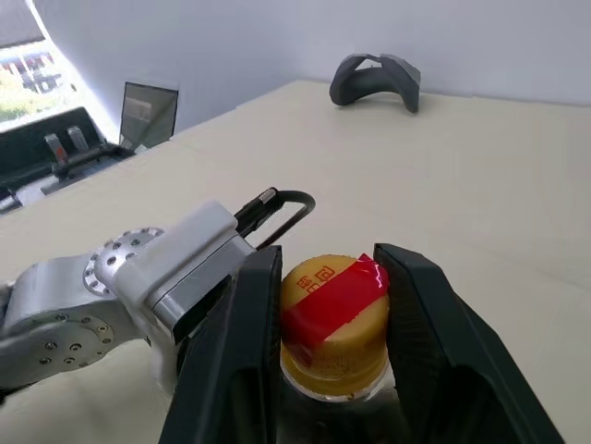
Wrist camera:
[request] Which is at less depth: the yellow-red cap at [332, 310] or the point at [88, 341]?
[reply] yellow-red cap at [332, 310]
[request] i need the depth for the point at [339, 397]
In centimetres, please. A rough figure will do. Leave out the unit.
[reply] 10
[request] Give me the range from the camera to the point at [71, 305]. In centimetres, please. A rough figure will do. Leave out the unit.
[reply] 19
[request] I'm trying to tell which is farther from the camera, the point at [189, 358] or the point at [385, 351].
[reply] point at [385, 351]
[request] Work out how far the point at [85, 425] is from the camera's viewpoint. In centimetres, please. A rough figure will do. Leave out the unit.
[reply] 27
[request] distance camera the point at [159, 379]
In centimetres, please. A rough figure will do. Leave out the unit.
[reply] 18
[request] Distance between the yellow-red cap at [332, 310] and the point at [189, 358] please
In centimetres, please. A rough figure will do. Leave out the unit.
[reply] 3
